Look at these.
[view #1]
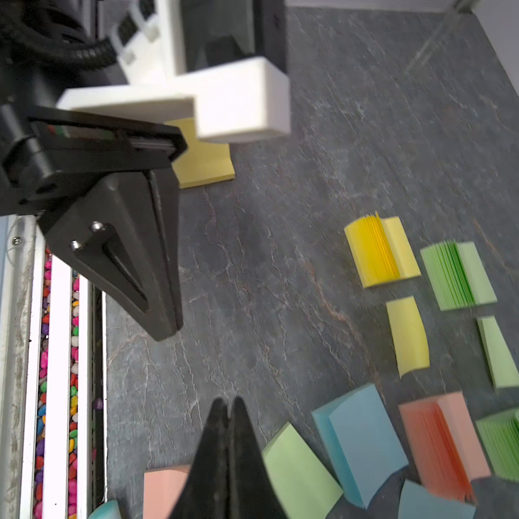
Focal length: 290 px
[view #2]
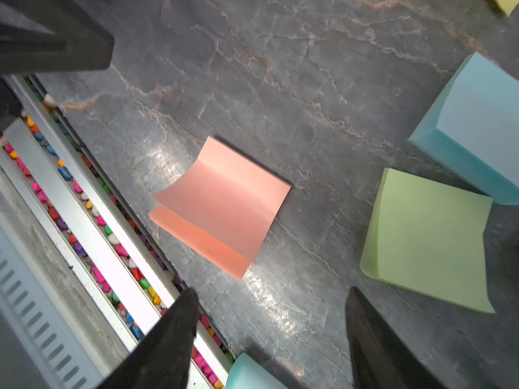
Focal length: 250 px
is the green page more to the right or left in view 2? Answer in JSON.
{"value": "right"}

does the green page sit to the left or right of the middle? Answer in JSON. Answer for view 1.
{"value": "right"}

